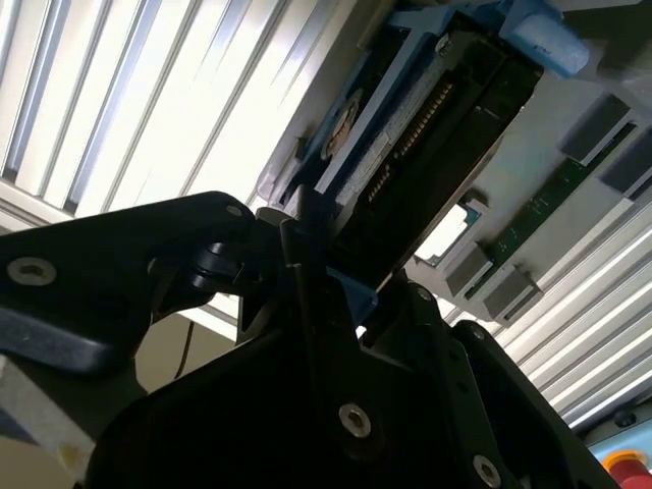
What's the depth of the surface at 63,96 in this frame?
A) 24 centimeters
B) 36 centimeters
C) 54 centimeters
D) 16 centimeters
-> A
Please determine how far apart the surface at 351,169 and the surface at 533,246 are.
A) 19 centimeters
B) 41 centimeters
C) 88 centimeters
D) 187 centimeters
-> A
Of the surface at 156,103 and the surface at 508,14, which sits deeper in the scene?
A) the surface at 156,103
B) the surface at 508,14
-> A
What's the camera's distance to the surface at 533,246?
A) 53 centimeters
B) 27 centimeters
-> B
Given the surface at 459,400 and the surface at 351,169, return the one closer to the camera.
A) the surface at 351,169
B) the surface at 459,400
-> B
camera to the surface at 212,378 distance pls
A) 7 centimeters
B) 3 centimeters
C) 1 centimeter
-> A
